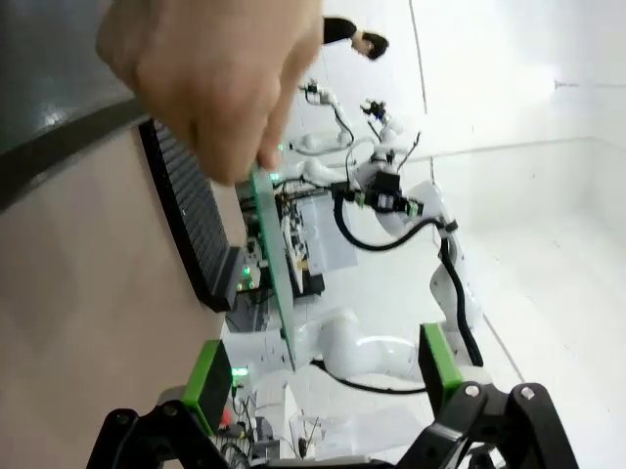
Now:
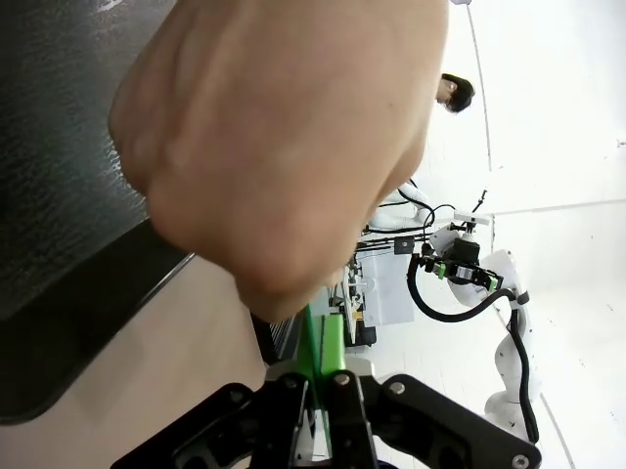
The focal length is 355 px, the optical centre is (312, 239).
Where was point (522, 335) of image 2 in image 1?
[454, 263]
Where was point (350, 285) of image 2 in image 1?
[292, 235]
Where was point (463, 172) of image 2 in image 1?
[398, 117]
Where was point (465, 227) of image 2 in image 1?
[385, 159]
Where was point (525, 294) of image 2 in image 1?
[454, 223]
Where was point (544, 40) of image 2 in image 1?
out of view
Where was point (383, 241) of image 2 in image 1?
[321, 190]
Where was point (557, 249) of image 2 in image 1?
[497, 189]
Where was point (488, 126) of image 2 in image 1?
[422, 72]
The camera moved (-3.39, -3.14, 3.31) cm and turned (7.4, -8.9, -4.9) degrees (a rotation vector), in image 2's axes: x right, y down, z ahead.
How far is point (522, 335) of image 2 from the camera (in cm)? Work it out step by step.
In image 1: (454, 263)
Lens distortion: too large to triangulate
Estimated depth ≈ 72.6 cm
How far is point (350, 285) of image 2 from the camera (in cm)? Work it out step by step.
In image 1: (292, 235)
Lens distortion: small
Without the rotation = (292, 235) rotated by (-7.4, 8.9, 4.9) degrees = (346, 282)
Parallax in x = 346 - 350 = -4 px, too small to triangulate
Estimated depth ≈ 261.4 cm
